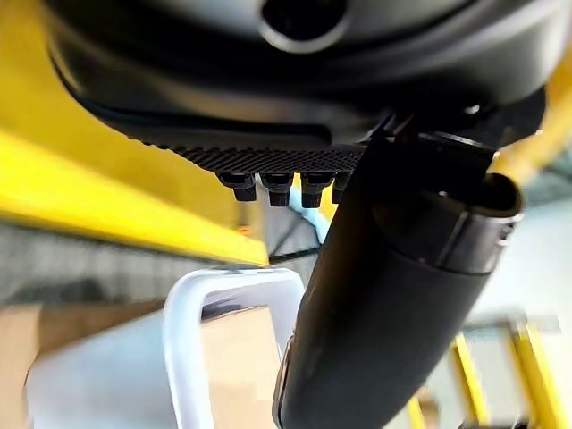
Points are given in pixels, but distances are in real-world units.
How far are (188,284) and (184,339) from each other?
4.7cm

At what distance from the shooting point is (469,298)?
56mm

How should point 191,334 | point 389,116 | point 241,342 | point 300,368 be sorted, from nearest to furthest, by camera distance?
point 389,116
point 300,368
point 191,334
point 241,342

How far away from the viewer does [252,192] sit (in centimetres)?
16.2

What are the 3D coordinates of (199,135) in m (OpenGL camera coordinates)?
(-0.022, 0.020, -0.061)

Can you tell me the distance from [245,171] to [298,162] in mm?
21

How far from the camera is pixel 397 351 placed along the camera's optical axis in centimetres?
6.2

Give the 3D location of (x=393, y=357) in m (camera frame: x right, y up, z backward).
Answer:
(0.022, -0.031, -0.063)

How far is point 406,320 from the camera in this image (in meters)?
0.06

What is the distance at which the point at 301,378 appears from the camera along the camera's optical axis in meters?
0.07

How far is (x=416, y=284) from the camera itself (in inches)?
2.09

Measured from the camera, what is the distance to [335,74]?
0.156ft

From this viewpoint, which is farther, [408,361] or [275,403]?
[275,403]

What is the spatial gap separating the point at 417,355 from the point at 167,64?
7.7cm

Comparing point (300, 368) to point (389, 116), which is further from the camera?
point (300, 368)

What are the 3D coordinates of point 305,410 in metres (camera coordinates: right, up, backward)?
(0.002, -0.053, -0.078)

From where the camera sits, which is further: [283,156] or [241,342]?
[241,342]

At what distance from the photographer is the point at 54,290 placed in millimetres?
533

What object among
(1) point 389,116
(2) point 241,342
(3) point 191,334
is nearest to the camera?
(1) point 389,116

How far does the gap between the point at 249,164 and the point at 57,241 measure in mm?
676

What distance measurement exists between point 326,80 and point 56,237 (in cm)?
71.8

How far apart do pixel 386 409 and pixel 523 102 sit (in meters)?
0.08

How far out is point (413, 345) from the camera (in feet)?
0.20
